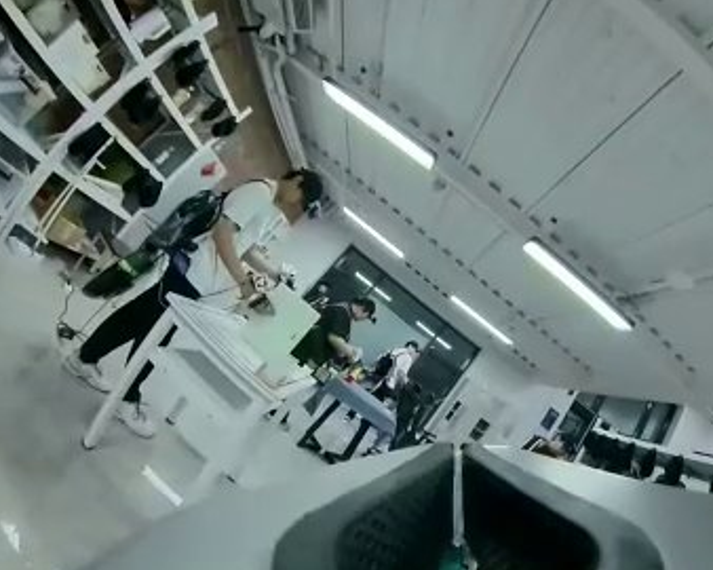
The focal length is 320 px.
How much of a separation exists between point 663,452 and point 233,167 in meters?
5.75

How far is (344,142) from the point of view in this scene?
14.027 ft

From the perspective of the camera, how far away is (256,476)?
2120 millimetres

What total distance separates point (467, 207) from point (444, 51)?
5.709 ft

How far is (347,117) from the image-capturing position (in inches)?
145.13

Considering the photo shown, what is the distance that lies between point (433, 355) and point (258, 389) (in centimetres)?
443.8

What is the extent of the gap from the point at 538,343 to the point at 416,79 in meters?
4.24

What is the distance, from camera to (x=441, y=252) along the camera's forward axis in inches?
190.69

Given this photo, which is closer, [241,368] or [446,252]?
[241,368]

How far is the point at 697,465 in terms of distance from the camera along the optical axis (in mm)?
1344

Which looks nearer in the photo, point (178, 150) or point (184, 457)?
point (184, 457)

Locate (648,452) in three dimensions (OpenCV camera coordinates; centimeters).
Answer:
(239.4, 150.7, 178.3)

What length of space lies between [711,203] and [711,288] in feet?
2.72

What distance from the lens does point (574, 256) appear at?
255.3 cm

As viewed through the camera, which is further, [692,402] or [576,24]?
[692,402]

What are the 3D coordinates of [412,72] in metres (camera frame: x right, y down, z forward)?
(0.371, -1.770, 2.369)

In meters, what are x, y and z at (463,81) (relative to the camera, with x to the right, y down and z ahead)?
(0.706, -1.536, 2.053)

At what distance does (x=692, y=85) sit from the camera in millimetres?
822

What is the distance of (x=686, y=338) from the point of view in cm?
198.7

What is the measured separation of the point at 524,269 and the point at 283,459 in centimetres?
320.4

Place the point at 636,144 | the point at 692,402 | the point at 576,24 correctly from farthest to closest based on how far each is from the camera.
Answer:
the point at 692,402 → the point at 636,144 → the point at 576,24

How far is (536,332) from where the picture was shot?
4465mm

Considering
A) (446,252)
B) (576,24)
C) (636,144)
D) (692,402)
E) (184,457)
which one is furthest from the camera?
(446,252)
